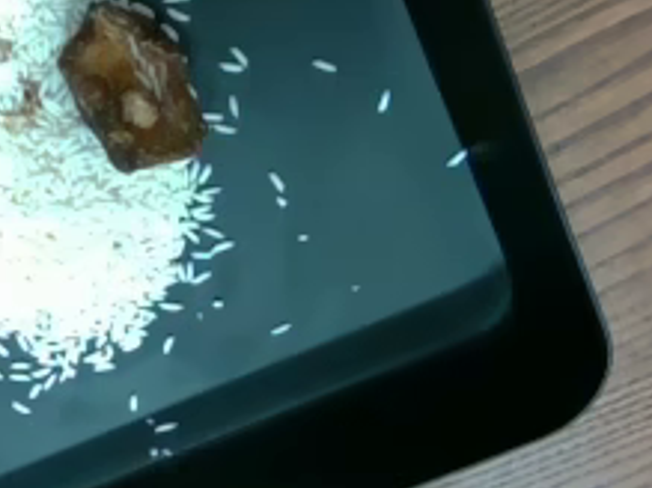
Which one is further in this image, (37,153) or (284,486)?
(284,486)

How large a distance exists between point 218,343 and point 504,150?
9.9 centimetres

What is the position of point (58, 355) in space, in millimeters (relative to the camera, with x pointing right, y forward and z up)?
(-82, 289, -35)

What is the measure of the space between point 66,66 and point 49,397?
4.40 inches

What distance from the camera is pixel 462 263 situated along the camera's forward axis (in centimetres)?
30.3

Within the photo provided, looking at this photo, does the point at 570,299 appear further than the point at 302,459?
No

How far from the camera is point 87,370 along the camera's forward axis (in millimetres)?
293

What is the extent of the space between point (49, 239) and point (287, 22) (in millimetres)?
90

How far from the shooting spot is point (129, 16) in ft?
0.788

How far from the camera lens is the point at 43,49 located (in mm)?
244

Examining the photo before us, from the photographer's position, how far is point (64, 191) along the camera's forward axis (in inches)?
10.36

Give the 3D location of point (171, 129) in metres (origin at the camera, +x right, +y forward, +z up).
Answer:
(-0.038, 0.238, 0.028)

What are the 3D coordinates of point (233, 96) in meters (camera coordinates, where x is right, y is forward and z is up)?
(-0.025, 0.264, 0.040)

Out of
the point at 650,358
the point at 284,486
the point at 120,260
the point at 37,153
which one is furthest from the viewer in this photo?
the point at 650,358

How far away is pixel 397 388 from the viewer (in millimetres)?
310

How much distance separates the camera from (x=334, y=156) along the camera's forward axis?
0.278 metres

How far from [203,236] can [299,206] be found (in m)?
0.029

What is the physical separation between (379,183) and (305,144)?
0.025 m

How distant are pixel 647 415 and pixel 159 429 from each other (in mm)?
155

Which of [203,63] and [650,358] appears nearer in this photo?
[203,63]

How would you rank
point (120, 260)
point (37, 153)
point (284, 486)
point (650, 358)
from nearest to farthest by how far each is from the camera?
point (37, 153), point (120, 260), point (284, 486), point (650, 358)

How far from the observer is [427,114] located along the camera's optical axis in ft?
0.915

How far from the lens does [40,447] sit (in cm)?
30.3
